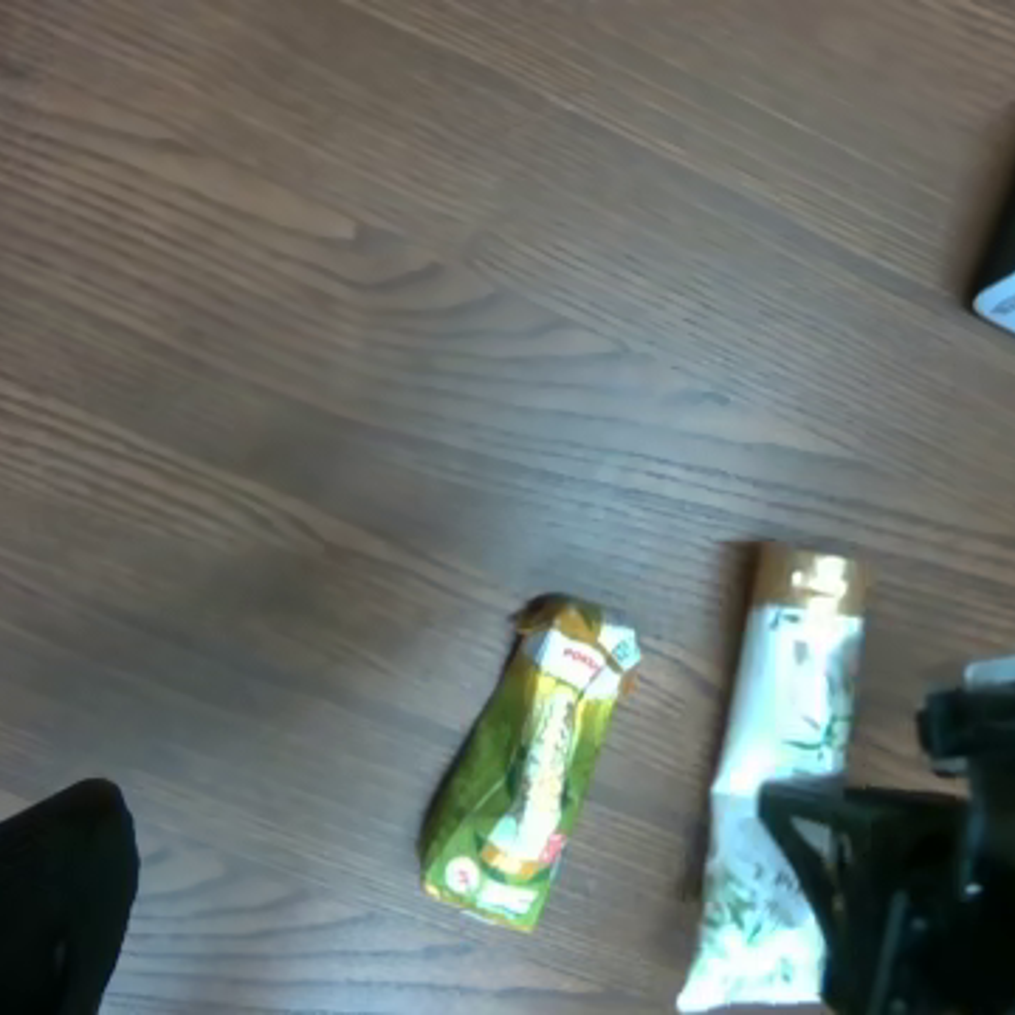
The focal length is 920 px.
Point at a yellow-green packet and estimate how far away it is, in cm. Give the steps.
Position in the image: (517, 785)
Endpoints: (467, 909), (585, 603)
Span in pixels = √((585 − 467)² + (909 − 603)²) = 328 px
Actual span ≈ 13.6 cm
Depth = focal length × actual span / span in pixels = 920 × 13.6 / 328 = 38.1 cm
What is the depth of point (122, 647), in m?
0.39
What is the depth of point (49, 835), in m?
0.08
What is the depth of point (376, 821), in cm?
41.2
